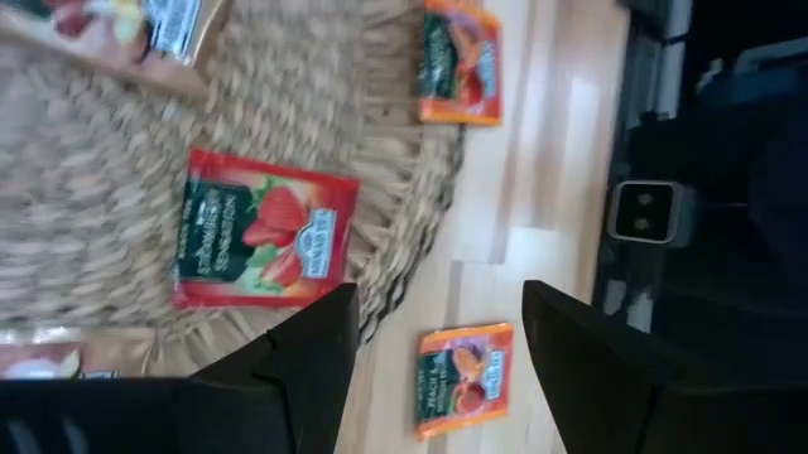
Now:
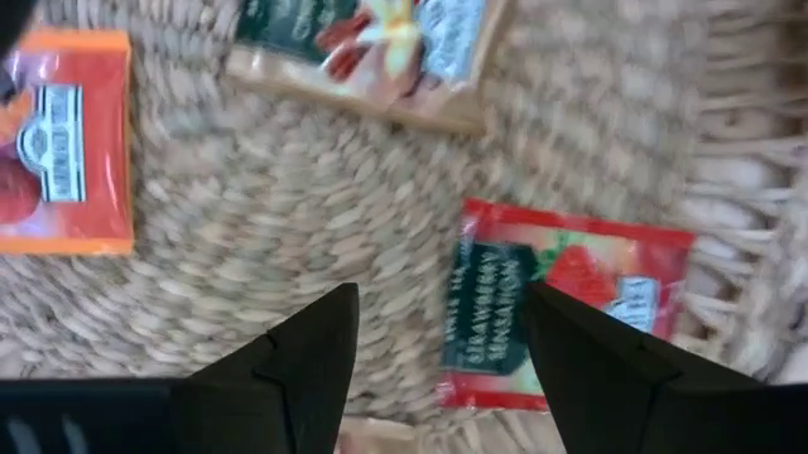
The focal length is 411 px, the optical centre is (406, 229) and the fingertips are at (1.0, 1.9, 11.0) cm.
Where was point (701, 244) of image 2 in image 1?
[366, 189]
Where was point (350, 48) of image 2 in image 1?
[78, 13]
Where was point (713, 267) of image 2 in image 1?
[374, 205]
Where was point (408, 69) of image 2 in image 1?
[136, 41]
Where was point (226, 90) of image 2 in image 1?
out of view
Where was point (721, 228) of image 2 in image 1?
[378, 180]
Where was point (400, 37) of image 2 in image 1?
[128, 13]
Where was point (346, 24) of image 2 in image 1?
out of view
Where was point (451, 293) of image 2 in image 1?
[182, 220]
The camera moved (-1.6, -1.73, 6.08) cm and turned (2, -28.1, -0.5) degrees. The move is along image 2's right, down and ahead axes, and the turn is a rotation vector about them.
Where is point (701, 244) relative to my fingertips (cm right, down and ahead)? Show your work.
Same point in image 1: (366, 189)
Lens distortion: small
Corrected for the turn = (366, 189) rotated by (-2, 28.1, 0.5) degrees = (577, 202)
Parallax in x = 577 − 701 = -124 px
Pixels from centre = 577 − 406 = 171 px
Depth = (focal length × move right − pixels from centre × move ahead) / parallax = (411 × (-1.6) − 171 × 6.08) / (-124) = (-657.6 − 1039.68) / (-124) = -1697.28 / (-124) = 13.7 cm
Right of the camera ≈ 10.0 cm
Down from the camera ≈ 0.5 cm
From the fingertips = (right, down, depth) − fingertips = (10.0, 0.5, 13.7) − (1.0, 1.9, 11.0) = (9.0, -1.4, 2.7) cm
If I closed now, would that point be between the fingertips? no
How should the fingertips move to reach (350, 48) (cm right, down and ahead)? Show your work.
Same point in image 1: (78, 13)
Lens distortion: small
Corrected for the turn = (78, 13) rotated by (-2, 28.1, 0.5) degrees = (334, 71)
Parallax in y = 71 − 48 = 23 px
Pixels from centre = 71 − 229 = -158 px
Depth = (focal length × move down − pixels from centre × move ahead) / parallax = (411 × (-1.73) − (-158) × 6.08) / 23 = (-711.03 − (-960.64)) / 23 = 249.61 / 23 = 10.9 cm
Right of the camera = (x − centre x) × depth / focal length = (350 − 406) × 10.9 / 411 = -1.5 cm
Down from the camera = (y − centre y) × depth / focal length = (48 − 229) × 10.9 / 411 = -4.8 cm
From the fingertips = (right, down, depth) − fingertips = (-1.5, -4.8, 10.9) − (1.0, 1.9, 11.0) = (-2.5, -6.7, -0.1) cm
If I closed now, would that point be between the fingertips? no
